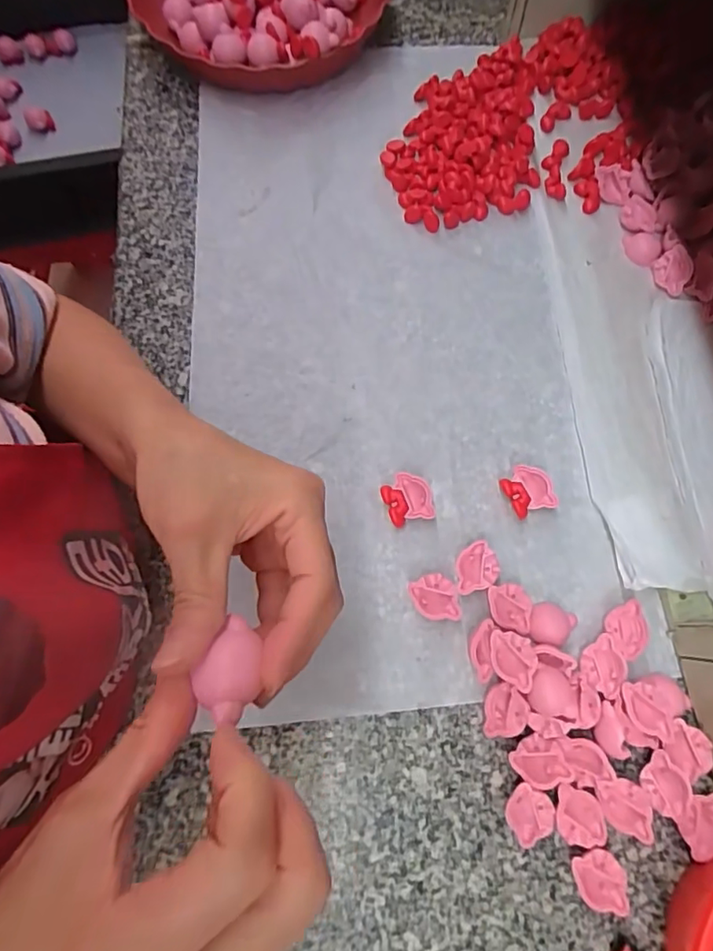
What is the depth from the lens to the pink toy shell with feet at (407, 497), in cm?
38.6
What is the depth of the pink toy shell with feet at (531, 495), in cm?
39.3
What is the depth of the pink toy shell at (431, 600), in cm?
36.5
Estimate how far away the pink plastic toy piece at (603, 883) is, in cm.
31.7
